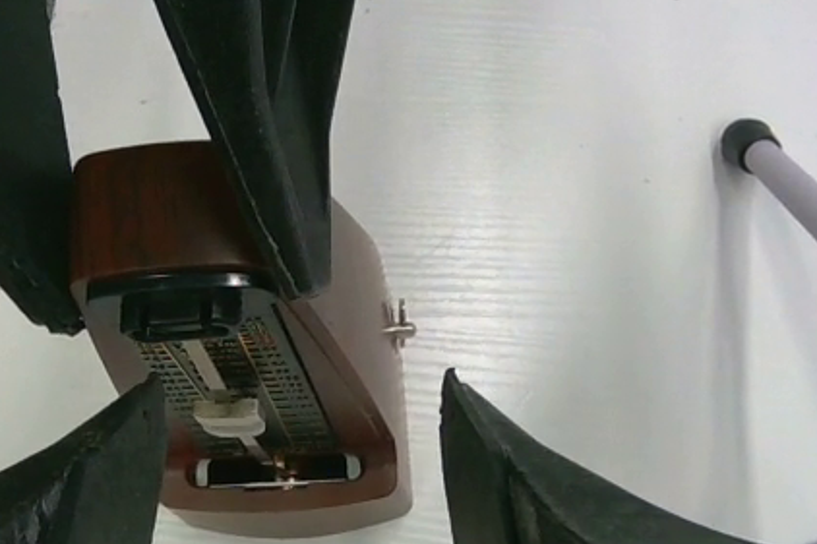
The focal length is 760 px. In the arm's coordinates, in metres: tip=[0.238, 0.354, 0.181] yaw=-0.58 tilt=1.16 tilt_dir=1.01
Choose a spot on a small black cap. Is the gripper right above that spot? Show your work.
Small black cap: pixel (742, 132)
Where the gripper would land: (312, 426)
Error right in the image ≈ 0.176 m
Error up in the image ≈ 0.136 m
Image right, in the arm's axes = (cos(yaw), sin(yaw)) = (cos(-0.58), sin(-0.58)) = (0.836, -0.548)
Image up, in the arm's axes = (-sin(yaw), cos(yaw)) = (0.548, 0.836)
Move = error right × image right + error up × image up = 0.176 × (0.836, -0.548) + 0.136 × (0.548, 0.836) = (0.222, 0.017) m
Target = tip + move = (0.238, 0.354) + (0.222, 0.017) = (0.460, 0.371) m
Length of the move = √(0.222² + 0.017²) = 0.223 m
Lined up (within 0.02 m)? 0.223 ≥ 0.02, so no
